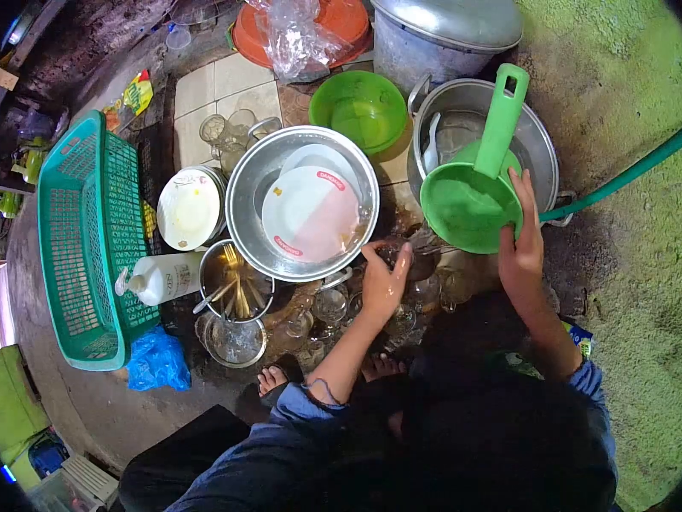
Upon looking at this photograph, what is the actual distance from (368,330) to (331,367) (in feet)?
0.26

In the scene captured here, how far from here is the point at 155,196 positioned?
22.42 inches

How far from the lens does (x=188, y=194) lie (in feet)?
1.89

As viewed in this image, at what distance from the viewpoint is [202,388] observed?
0.59 meters

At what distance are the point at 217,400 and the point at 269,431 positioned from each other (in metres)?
0.42

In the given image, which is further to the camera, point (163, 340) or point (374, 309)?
point (163, 340)

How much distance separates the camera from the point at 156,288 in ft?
1.41

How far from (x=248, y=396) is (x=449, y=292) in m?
0.58

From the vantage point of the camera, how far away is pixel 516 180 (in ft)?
0.81

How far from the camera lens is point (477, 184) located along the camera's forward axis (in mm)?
378

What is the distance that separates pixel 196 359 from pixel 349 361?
0.53 m

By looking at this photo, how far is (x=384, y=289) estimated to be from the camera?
0.41 m

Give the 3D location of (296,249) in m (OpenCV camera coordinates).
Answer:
(-0.089, -0.014, 0.528)

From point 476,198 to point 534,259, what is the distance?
0.16 m

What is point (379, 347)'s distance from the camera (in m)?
0.60

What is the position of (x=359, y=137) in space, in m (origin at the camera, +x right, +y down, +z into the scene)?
(0.046, -0.305, 0.631)

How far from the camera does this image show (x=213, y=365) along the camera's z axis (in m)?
0.65

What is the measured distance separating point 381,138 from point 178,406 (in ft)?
3.17

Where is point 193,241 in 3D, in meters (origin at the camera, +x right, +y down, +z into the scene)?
(-0.359, -0.033, 0.568)
